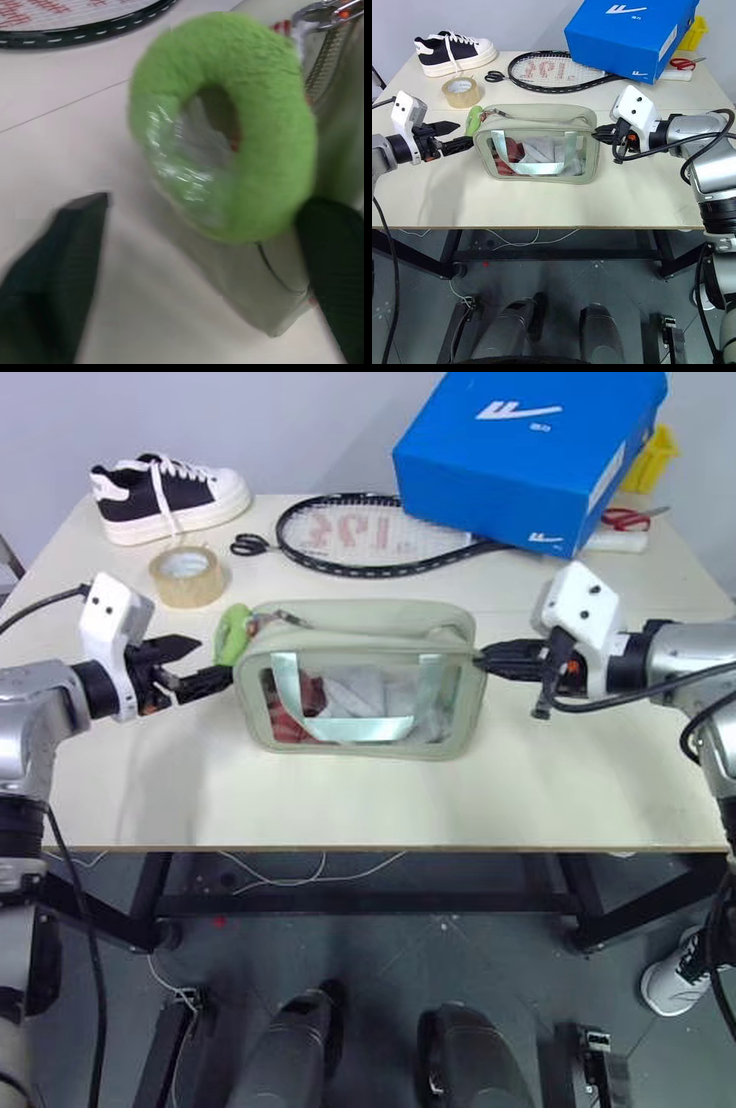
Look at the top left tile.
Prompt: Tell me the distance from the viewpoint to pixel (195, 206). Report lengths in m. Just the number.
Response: 0.093

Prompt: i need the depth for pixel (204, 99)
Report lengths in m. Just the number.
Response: 0.094

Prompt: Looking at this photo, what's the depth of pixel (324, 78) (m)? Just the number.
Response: 0.095

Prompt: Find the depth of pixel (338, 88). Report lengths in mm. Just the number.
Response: 94

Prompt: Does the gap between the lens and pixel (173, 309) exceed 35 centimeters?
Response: No.

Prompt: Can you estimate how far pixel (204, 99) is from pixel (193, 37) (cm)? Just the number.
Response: 1.7

